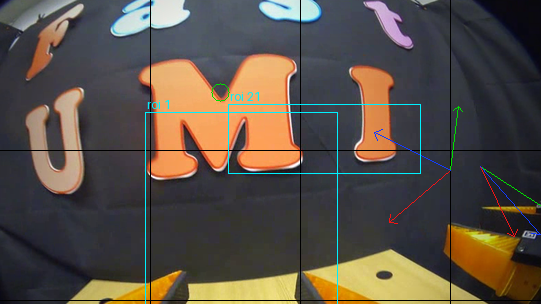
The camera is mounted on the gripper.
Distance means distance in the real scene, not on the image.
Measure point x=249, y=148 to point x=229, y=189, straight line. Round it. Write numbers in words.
twelve centimetres

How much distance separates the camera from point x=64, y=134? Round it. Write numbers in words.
thirty-eight centimetres

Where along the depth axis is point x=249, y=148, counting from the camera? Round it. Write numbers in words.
forty-eight centimetres

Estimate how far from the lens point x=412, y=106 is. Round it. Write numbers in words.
fifty-nine centimetres

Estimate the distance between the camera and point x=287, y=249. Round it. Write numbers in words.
fifty-three centimetres

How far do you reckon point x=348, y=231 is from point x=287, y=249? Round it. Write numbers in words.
nineteen centimetres

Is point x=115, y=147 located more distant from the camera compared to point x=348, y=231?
no

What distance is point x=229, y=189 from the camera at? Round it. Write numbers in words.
forty-eight centimetres

